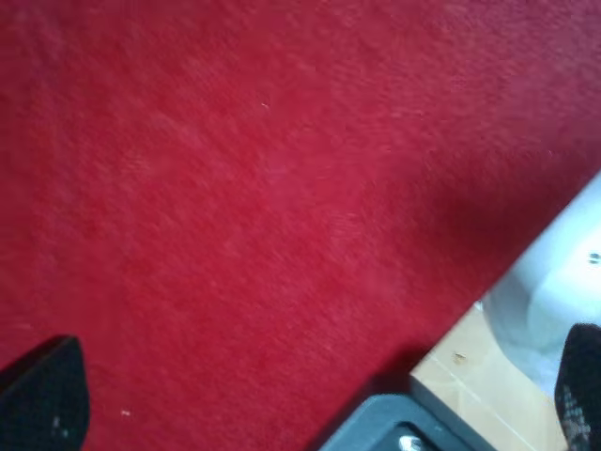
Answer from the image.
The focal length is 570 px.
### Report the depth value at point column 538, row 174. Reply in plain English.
28.0 cm, roughly.

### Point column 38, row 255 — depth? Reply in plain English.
About 31.7 cm.

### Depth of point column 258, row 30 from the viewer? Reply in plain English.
Roughly 28.7 cm.

